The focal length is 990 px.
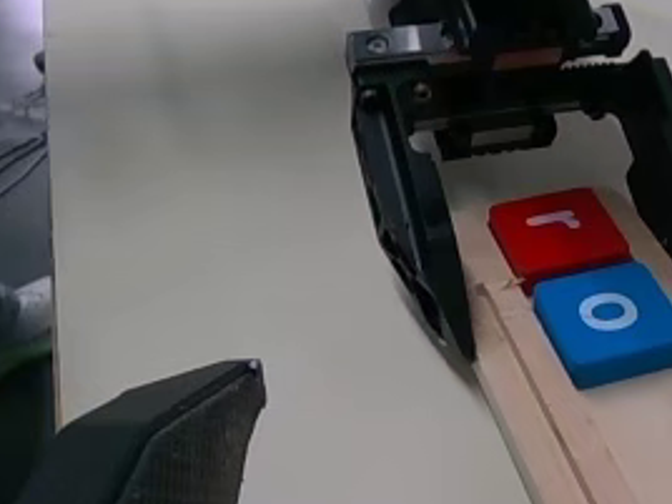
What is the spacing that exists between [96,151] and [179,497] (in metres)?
0.27

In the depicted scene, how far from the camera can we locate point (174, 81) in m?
0.36

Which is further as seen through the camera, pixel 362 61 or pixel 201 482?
pixel 362 61

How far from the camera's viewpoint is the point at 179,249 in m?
0.29

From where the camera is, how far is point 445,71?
26.4 centimetres

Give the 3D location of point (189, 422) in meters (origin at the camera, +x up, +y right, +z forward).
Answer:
(-0.014, -0.012, 0.085)

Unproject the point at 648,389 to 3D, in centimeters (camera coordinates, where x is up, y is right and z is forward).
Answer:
(-3.3, 7.4, 22.6)

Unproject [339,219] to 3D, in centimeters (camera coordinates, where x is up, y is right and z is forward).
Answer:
(0.9, 0.2, 29.6)

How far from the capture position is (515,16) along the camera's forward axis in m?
0.25

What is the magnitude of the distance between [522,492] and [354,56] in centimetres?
11.9

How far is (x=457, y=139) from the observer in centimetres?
27.7

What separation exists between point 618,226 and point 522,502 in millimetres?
88

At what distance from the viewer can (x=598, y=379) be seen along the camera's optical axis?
227 mm

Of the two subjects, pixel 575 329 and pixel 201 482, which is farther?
pixel 575 329

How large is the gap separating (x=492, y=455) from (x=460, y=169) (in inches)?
3.93

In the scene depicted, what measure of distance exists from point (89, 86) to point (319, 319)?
0.15m

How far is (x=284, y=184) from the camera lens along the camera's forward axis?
1.019 feet

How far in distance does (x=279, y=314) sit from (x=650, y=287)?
9.8 cm

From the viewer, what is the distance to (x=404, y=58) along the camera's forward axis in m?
0.26

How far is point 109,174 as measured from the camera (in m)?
0.33
